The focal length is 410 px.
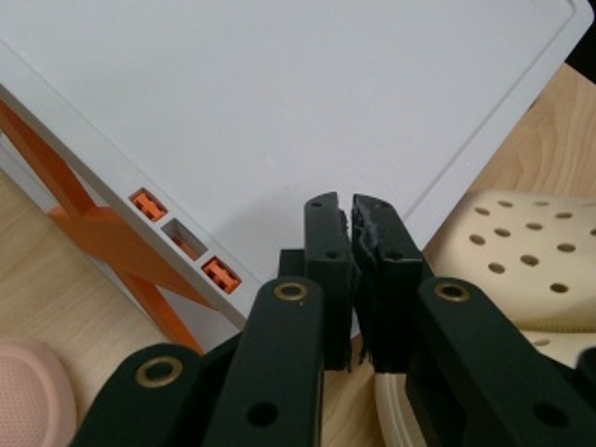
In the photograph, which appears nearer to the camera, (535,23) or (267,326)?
(267,326)

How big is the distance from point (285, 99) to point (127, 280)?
0.121 meters

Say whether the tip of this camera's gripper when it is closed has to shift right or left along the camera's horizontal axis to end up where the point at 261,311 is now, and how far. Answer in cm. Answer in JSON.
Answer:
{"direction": "left", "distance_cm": 1.8}

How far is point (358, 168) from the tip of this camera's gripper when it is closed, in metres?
0.029

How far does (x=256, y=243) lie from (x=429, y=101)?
87mm

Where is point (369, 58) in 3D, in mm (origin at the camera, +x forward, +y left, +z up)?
(149, -27, 61)

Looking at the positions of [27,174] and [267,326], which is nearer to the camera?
[267,326]

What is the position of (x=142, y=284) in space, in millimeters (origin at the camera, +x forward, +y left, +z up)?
(189, 72, -28)

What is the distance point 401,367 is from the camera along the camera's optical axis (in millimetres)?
85

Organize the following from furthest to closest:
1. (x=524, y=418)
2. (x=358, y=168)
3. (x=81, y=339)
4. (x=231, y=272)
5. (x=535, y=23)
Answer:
1. (x=81, y=339)
2. (x=535, y=23)
3. (x=358, y=168)
4. (x=231, y=272)
5. (x=524, y=418)

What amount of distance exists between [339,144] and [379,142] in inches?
0.55

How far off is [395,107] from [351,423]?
0.658ft

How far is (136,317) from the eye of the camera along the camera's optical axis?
25.5 centimetres

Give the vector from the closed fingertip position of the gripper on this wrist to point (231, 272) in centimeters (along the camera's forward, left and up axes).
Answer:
(-1.1, 2.8, -0.5)

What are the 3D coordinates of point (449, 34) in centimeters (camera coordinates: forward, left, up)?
(16.7, -6.3, 7.9)

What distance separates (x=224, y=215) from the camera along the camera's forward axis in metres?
0.109

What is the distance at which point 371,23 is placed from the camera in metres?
0.158

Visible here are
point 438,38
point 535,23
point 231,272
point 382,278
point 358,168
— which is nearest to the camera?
point 382,278

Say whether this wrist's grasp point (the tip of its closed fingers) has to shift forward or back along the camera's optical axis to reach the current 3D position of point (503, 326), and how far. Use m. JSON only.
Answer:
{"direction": "back", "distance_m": 0.051}

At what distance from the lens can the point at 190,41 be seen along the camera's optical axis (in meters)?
0.133

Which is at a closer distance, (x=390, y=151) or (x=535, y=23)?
(x=390, y=151)

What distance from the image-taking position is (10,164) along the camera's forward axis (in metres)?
0.272

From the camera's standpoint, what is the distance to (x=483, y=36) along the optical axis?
0.171 metres

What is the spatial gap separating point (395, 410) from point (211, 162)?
0.680 ft

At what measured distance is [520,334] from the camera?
0.061 m

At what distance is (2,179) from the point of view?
0.277m

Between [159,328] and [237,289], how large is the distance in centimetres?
16.8
